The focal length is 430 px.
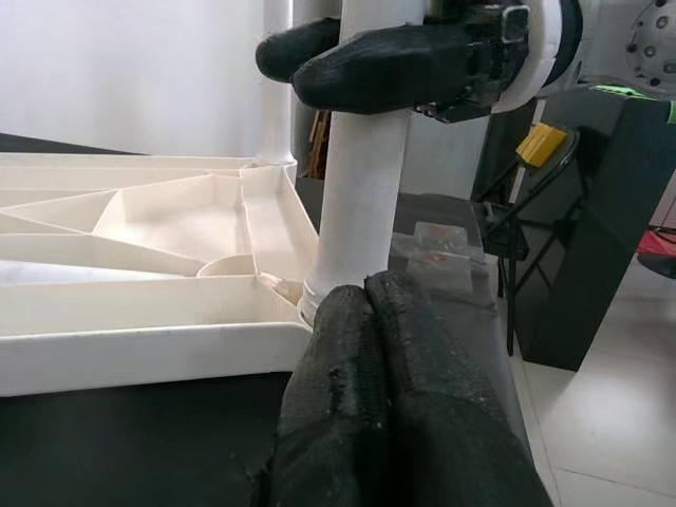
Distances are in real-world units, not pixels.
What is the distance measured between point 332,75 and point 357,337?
0.110 meters

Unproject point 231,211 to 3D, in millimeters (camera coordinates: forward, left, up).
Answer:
(438, 113, 43)

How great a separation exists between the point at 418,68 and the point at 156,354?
0.596 feet

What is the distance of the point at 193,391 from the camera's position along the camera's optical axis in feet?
0.747

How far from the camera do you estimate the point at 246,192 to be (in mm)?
441

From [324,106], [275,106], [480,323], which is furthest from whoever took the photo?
[275,106]

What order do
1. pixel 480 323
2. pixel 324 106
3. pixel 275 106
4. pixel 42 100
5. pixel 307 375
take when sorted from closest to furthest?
1. pixel 307 375
2. pixel 324 106
3. pixel 480 323
4. pixel 275 106
5. pixel 42 100

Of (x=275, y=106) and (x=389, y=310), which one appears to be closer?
(x=389, y=310)

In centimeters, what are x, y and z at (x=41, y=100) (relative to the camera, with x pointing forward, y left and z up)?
(76.8, 54.2, 27.5)

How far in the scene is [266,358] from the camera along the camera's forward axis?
234mm

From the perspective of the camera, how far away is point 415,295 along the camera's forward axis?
83 millimetres

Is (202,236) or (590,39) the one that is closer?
(590,39)

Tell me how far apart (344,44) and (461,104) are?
0.062 m

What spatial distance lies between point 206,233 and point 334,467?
338 millimetres

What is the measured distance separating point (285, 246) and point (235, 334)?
5.11 inches

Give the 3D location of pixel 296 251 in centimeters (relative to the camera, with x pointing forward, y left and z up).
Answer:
(33.6, 3.6, 0.1)

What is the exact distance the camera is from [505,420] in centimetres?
6.4

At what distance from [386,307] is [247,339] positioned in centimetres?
16.1

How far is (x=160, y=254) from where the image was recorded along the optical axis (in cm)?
29.7

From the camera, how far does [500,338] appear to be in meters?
0.315

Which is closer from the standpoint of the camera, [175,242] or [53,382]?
[53,382]

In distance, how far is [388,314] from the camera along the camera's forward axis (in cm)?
7.6

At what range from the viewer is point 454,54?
160mm
